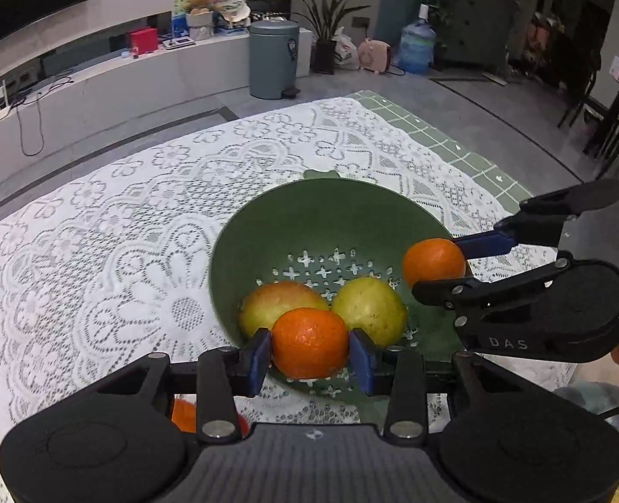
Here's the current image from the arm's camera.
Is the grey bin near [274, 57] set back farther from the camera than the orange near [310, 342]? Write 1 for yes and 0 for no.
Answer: 1
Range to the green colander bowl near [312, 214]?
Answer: Approx. 30.2 cm.
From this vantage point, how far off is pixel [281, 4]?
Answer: Approx. 157.6 cm.
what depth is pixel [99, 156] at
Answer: Approx. 115.7 cm.
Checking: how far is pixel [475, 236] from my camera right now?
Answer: Approx. 20.5 cm.
